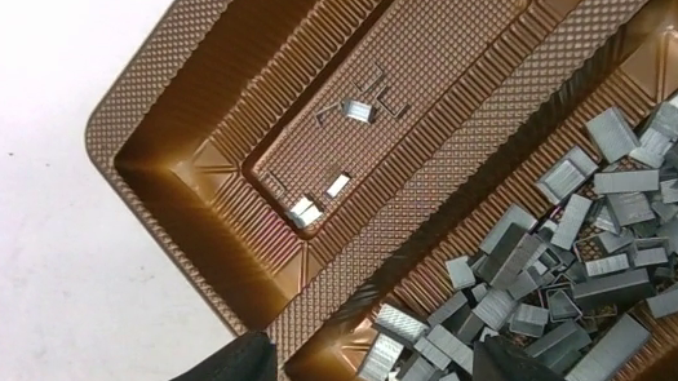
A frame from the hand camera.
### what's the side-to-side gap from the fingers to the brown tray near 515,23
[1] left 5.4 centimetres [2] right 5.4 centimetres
2

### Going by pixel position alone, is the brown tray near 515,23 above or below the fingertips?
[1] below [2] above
2

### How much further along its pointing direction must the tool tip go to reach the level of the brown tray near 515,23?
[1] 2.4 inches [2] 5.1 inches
2

